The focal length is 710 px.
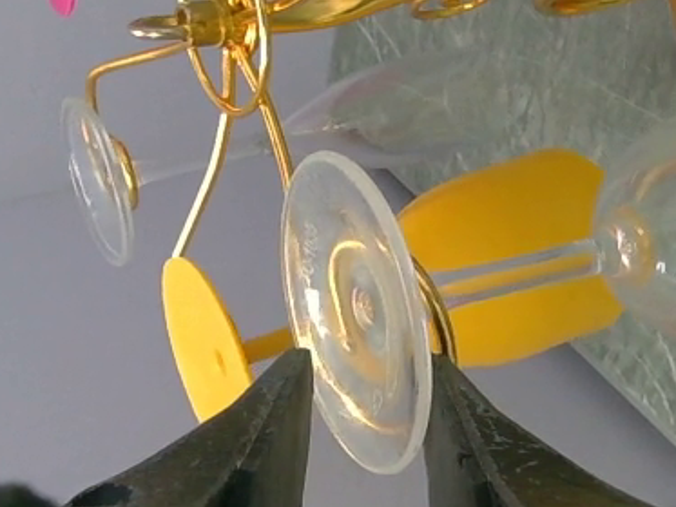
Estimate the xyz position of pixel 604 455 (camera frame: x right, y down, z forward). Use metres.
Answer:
(0.201, 0.152, 0.518)

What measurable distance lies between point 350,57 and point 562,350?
36.1 centimetres

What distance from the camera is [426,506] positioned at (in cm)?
46.6

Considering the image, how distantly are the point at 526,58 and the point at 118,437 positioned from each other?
0.399m

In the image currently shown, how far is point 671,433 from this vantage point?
1.635 ft

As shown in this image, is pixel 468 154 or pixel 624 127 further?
pixel 468 154

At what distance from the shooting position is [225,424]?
101mm

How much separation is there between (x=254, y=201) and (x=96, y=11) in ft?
0.717

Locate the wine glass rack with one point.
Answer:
(227, 19)

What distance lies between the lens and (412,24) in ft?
2.083

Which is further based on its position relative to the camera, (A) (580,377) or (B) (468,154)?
(B) (468,154)

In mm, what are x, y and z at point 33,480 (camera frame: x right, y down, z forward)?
(-191, 143, 449)

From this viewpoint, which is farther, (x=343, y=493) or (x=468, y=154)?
(x=468, y=154)

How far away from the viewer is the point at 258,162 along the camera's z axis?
0.768 meters

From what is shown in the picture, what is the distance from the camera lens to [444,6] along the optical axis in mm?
263

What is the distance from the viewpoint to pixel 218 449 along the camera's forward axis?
0.090 metres

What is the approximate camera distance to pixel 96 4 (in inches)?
23.80

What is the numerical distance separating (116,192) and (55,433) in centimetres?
26.5
